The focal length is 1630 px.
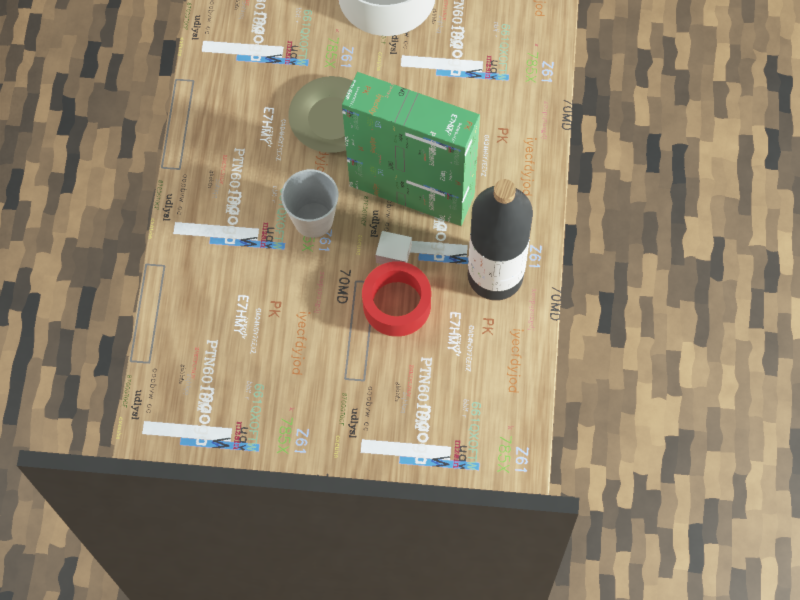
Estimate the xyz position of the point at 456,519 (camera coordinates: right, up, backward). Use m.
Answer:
(0.070, -0.271, -2.019)

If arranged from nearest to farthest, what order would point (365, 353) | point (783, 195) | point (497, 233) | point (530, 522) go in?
point (530, 522) → point (497, 233) → point (365, 353) → point (783, 195)

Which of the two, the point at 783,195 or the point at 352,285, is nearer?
the point at 352,285

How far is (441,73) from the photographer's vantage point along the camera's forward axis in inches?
106.03

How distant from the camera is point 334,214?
2.558m

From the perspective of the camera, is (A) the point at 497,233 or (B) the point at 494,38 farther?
(B) the point at 494,38

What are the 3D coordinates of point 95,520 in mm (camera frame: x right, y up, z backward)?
(-411, -298, -2206)

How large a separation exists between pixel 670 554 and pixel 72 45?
1.707 metres

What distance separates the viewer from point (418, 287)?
2.524 metres

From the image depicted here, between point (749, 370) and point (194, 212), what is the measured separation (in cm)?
130.4

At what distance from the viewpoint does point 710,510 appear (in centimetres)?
323.1

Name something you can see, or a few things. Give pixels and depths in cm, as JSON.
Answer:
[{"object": "bottle", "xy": [499, 240], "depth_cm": 232.8}]

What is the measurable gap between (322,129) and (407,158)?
10.24 inches

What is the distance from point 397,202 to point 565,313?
34.57 inches

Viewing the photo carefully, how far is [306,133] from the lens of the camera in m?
2.643

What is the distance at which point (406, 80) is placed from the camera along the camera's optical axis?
268.9cm

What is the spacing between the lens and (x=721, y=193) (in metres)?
3.484

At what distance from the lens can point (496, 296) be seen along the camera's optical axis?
2.528 m
